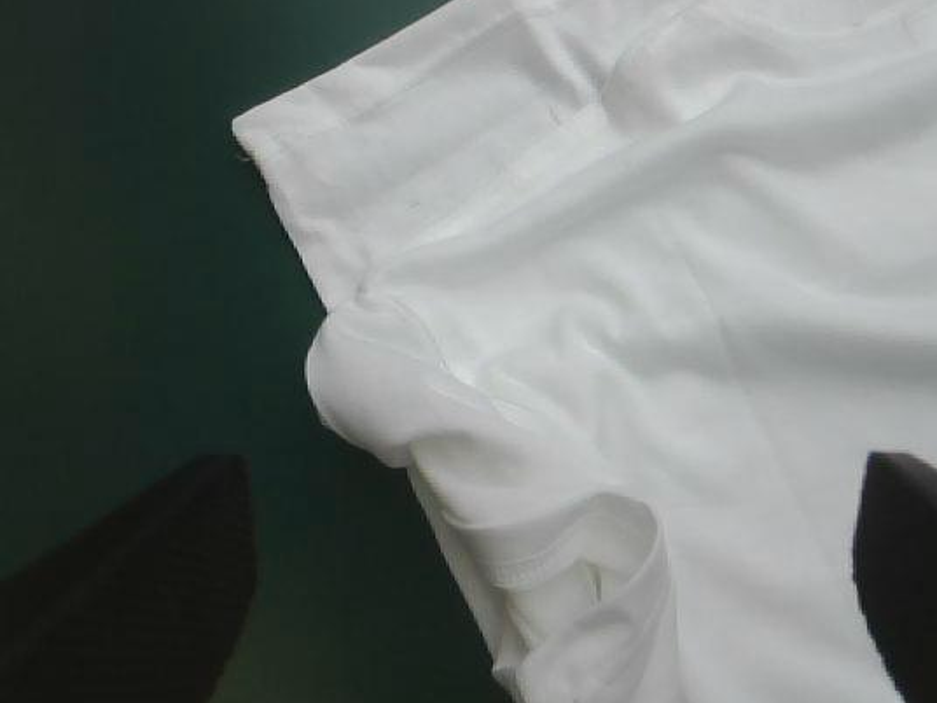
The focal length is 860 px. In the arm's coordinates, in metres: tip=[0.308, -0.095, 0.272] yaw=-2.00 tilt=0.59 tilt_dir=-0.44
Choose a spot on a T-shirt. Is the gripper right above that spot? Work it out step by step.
T-shirt: pixel (787, 224)
Spot straight below the gripper: (558, 498)
Gap right in the picture ~ 0.092 m
Gap up in the picture ~ 0.100 m
Picture right, in the arm's axes = (cos(yaw), sin(yaw)) = (cos(-2.00), sin(-2.00)) = (-0.416, -0.909)
Picture up, in the arm's axes = (-sin(yaw), cos(yaw)) = (0.909, -0.416)
Move = gap right * picture right + gap up * picture up = 0.092 * (-0.416, -0.909) + 0.100 * (0.909, -0.416) = (0.053, -0.125) m
New position = tip + move = (0.308, -0.095) + (0.053, -0.125) = (0.361, -0.220) m
Length of the move = sqrt(0.053**2 + (-0.125)**2) = 0.136 m
Lined up (within 0.02 m)? 0.136 >= 0.02, so no
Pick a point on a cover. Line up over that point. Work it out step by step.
Cover: pixel (507, 224)
Spot straight below the gripper: (558, 498)
Gap right in the picture ~ -0.017 m
Gap up in the picture ~ 0.103 m
Picture right, in the arm's axes = (cos(yaw), sin(yaw)) = (cos(-2.00), sin(-2.00)) = (-0.416, -0.909)
Picture up, in the arm's axes = (-sin(yaw), cos(yaw)) = (0.909, -0.416)
Move = gap right * picture right + gap up * picture up = -0.017 * (-0.416, -0.909) + 0.103 * (0.909, -0.416) = (0.101, -0.027) m
New position = tip + move = (0.308, -0.095) + (0.101, -0.027) = (0.409, -0.122) m
Length of the move = sqrt(0.101**2 + (-0.027)**2) = 0.105 m
Lined up before moving (within 0.02 m)? 0.105 >= 0.02, so no
